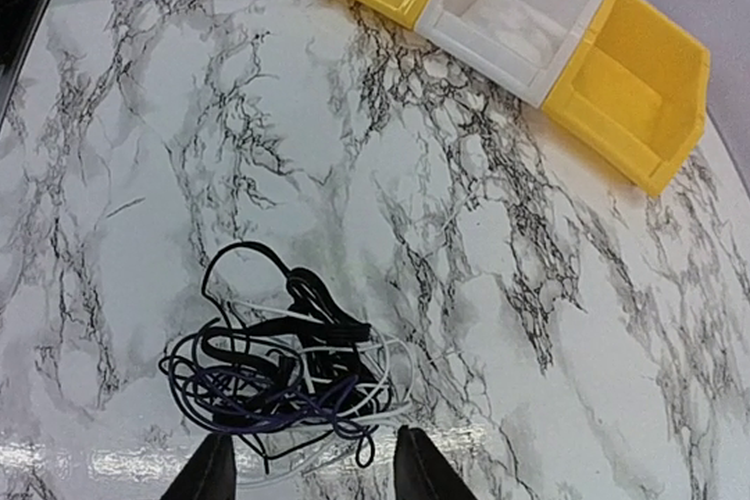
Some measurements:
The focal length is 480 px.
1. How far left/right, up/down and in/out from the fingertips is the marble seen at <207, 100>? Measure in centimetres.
Estimate: 7.9 centimetres left, 1.0 centimetres up and 29.1 centimetres forward.
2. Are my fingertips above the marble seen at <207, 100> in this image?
No.
